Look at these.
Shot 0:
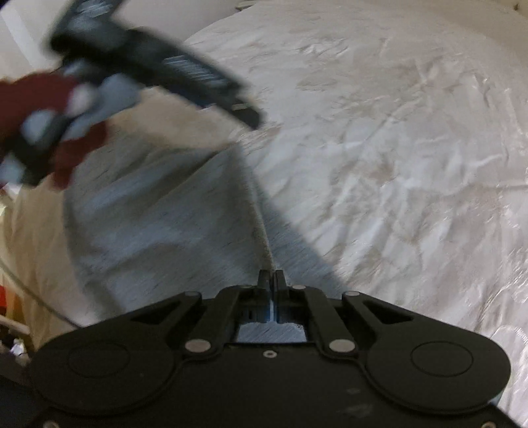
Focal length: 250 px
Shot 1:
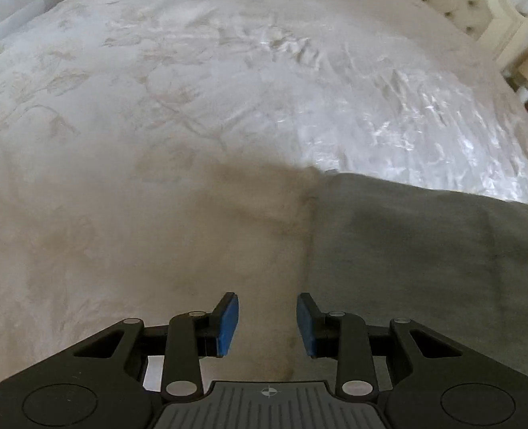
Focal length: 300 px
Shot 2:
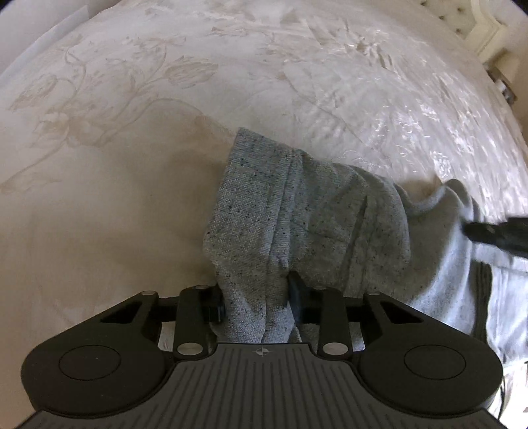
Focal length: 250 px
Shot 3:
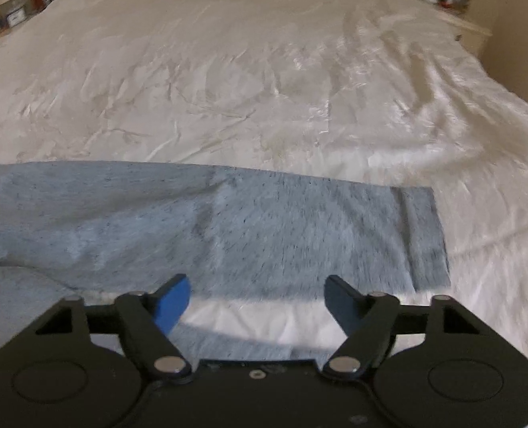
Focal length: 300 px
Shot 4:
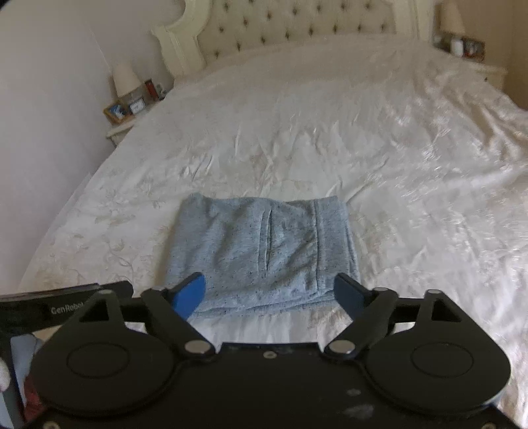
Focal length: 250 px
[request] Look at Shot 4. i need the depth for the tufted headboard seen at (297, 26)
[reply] It's about 44.4 inches away.
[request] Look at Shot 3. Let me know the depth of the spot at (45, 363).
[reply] Looks like 1.9 inches.
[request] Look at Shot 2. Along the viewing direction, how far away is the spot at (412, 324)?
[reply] Depth: 2.5 inches.
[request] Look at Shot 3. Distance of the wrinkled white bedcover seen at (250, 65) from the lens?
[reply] Approximately 18.5 inches.
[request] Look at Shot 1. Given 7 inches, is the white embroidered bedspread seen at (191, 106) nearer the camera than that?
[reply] No.
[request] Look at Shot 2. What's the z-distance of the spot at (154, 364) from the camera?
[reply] Somewhere near 2.0 inches.
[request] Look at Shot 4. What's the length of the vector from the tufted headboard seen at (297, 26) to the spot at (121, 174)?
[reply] Approximately 51.8 inches.
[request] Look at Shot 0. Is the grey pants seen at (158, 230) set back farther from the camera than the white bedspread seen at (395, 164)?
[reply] Yes.
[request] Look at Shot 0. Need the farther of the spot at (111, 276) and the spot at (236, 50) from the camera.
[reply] The spot at (236, 50), I'd say.
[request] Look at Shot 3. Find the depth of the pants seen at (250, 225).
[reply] 11.9 inches.
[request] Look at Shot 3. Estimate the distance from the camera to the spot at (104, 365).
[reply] The camera is 2.1 inches from the spot at (104, 365).
